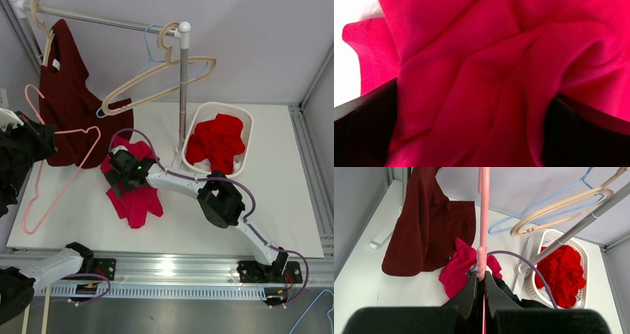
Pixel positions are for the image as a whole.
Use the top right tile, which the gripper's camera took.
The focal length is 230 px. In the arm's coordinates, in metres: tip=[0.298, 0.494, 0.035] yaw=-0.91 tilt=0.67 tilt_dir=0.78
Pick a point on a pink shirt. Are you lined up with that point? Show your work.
Pink shirt: pixel (511, 28)
Spot straight below the gripper: (466, 78)
Error right in the image ≈ 0.025 m
Error up in the image ≈ 0.036 m
Image right, in the arm's axes = (cos(yaw), sin(yaw)) = (cos(-0.91), sin(-0.91)) = (0.614, -0.790)
Image up, in the arm's axes = (-sin(yaw), cos(yaw)) = (0.790, 0.614)
Move = error right × image right + error up × image up = 0.025 × (0.614, -0.790) + 0.036 × (0.790, 0.614) = (0.044, 0.002) m
New position = tip + move = (0.298, 0.494) + (0.044, 0.002) = (0.342, 0.496) m
Length of the move = √(0.044² + 0.002²) = 0.044 m
Lined up (within 0.02 m)? 0.044 ≥ 0.02, so no
